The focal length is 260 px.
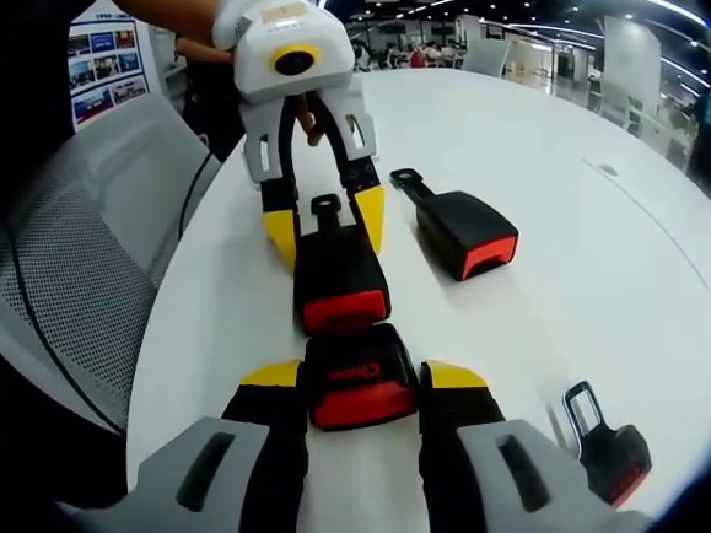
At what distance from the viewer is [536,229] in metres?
0.187

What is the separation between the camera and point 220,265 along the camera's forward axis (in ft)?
0.699

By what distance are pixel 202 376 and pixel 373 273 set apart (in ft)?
0.433

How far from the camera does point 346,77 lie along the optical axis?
0.133m

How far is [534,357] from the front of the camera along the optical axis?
0.117m

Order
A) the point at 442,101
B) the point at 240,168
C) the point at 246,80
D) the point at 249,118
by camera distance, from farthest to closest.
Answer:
the point at 442,101 > the point at 240,168 > the point at 249,118 > the point at 246,80

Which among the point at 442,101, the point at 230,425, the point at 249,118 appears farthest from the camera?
the point at 442,101

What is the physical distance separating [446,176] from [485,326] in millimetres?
185

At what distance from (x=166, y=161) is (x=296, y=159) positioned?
21.8 cm

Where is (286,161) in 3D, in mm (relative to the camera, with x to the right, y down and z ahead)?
(-50, -76, 174)

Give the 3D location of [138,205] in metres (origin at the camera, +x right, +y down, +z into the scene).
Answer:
(-0.314, -0.082, 0.269)

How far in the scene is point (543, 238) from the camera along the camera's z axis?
0.178 meters

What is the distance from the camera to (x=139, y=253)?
27.2 cm

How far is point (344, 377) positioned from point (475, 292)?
0.103m

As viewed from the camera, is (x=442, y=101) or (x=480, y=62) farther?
(x=480, y=62)

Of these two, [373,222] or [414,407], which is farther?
[373,222]

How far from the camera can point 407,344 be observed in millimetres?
142

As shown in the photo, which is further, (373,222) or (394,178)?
(394,178)

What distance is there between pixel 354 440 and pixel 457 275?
117 mm

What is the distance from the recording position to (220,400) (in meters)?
0.128

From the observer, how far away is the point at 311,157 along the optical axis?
13.82 inches

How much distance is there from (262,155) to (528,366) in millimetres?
219

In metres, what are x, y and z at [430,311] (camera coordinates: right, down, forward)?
(0.046, 0.028, 0.154)
